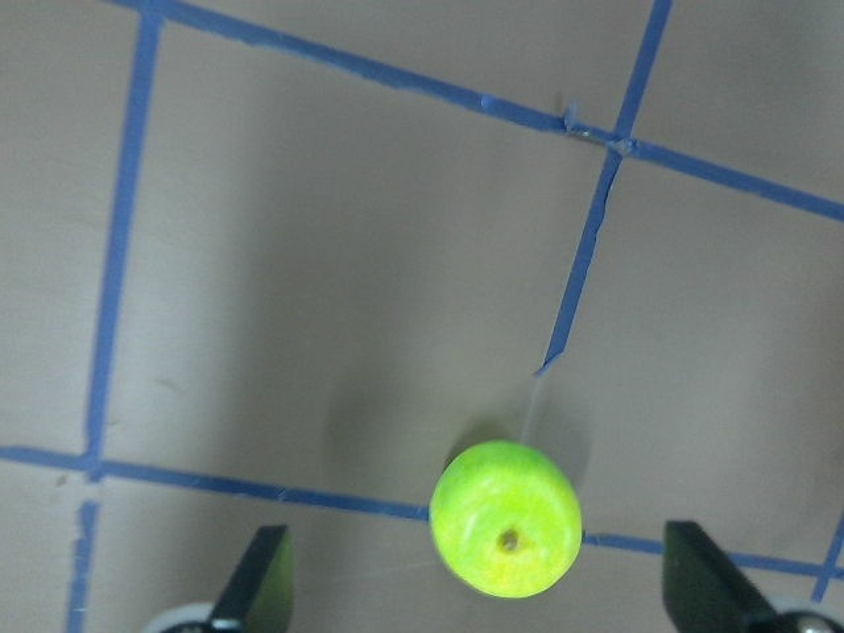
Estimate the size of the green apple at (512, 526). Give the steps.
Real span ~ 8.4 cm
Edges: (450, 464), (561, 575)
Span in pixels = sqrt((561 - 450)**2 + (575 - 464)**2) = 157 px
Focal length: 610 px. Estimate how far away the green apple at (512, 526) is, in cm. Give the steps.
Depth = focal length * real span / span in pixels = 610 * 8.4 / 157 = 32.6 cm
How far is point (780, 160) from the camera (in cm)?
37.4
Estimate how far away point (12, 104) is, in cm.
30.9
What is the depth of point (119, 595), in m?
0.372
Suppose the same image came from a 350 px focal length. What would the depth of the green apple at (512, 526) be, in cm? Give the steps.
Depth = focal length * real span / span in pixels = 350 * 8.4 / 157 = 18.7 cm
